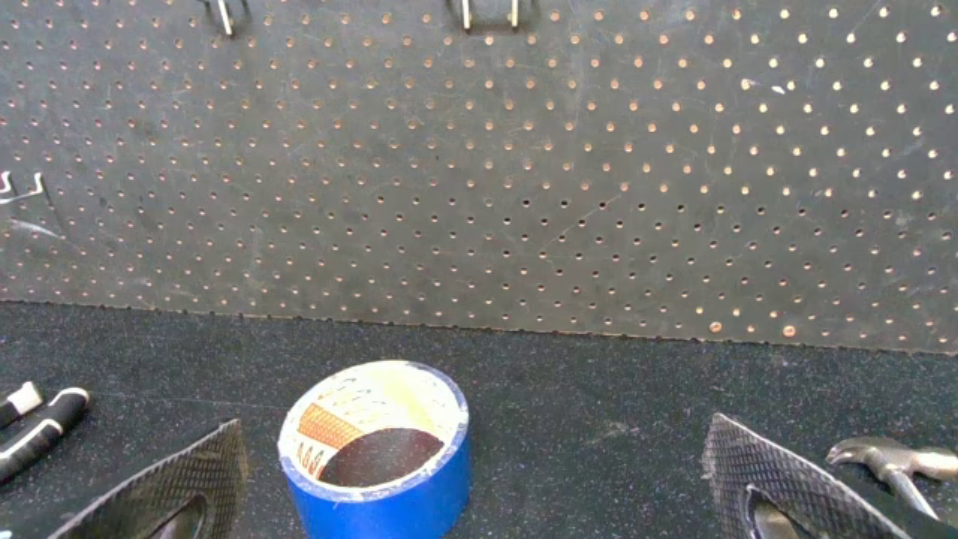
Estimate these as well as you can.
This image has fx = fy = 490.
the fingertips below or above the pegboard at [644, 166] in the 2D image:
below
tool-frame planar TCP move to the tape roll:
6.3 centimetres left, 14.9 centimetres down
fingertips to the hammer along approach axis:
11.0 centimetres
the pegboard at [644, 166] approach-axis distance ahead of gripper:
23.7 centimetres
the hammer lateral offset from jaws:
21.8 centimetres right
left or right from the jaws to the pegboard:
right
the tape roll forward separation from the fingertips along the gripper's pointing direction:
13.7 centimetres
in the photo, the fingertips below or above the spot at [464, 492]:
above
